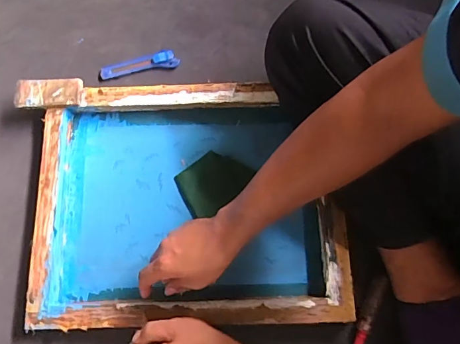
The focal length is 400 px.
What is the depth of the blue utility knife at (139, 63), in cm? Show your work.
Opposite edges: (98, 75), (180, 60)
Physical size parallel to the image plane: about 14.3 cm
Size in the image = sqrt((180 - 98)^2 + (75 - 60)^2) = 83 px
Distance from the camera = focal length * physical size / size in the image = 400 * 14.3 / 83 = 68.9 cm
